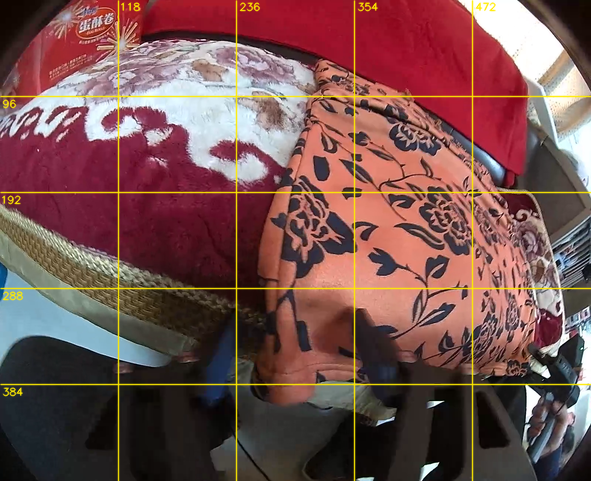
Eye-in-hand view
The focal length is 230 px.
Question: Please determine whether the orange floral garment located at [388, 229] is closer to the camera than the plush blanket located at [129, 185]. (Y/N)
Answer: N

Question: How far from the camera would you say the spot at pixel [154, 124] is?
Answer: About 11.1 centimetres

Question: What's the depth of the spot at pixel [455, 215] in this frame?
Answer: About 16.8 centimetres

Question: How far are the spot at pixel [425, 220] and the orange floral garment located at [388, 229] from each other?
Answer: About 4.7 centimetres

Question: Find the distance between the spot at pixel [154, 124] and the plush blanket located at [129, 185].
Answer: About 5.2 centimetres

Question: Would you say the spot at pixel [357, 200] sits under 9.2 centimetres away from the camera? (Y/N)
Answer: N

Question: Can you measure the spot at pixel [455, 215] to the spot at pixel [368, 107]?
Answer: About 14.6 centimetres

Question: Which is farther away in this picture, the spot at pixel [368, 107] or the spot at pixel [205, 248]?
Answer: The spot at pixel [368, 107]

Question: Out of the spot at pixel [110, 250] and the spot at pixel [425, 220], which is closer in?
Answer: The spot at pixel [110, 250]

